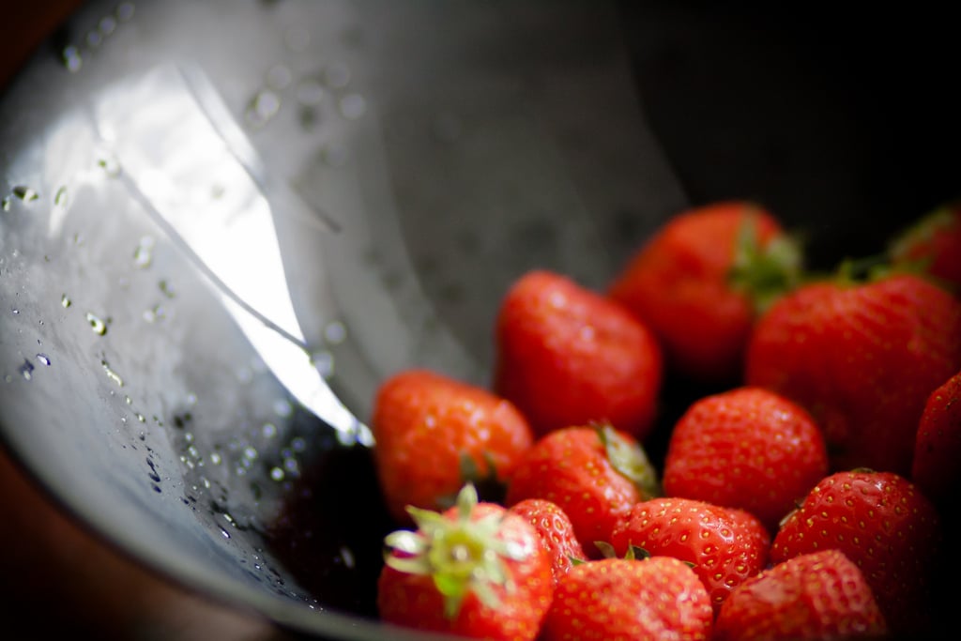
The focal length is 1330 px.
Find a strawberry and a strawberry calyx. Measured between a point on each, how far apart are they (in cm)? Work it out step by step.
Strawberry: pixel (708, 283), depth ≈ 28.0 cm
Strawberry calyx: pixel (455, 553), depth ≈ 19.0 cm
Difference across the image ≈ 6.6 cm
Depth difference = 28.0 - 19.0 = 9.0 cm
Distance = √(difference across the image² + depth difference²) = √(6.6² + 9.0²) = 11.2 cm
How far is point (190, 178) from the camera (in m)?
0.251
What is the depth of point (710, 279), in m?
0.280
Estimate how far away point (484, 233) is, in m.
0.289
